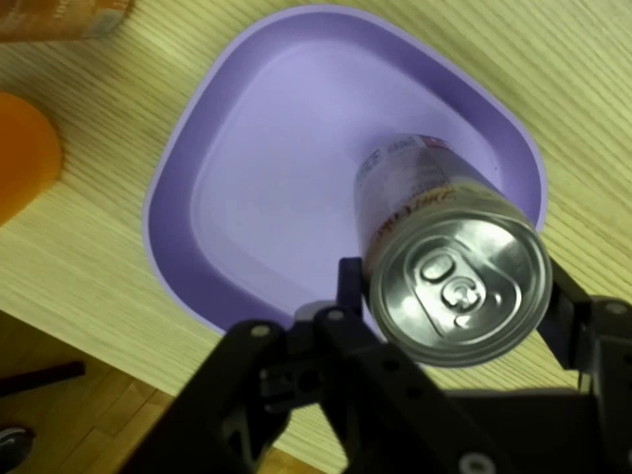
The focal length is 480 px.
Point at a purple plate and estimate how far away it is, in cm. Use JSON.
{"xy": [324, 83], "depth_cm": 24.2}
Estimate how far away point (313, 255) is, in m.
0.28
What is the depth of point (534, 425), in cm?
8.9
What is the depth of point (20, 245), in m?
0.28
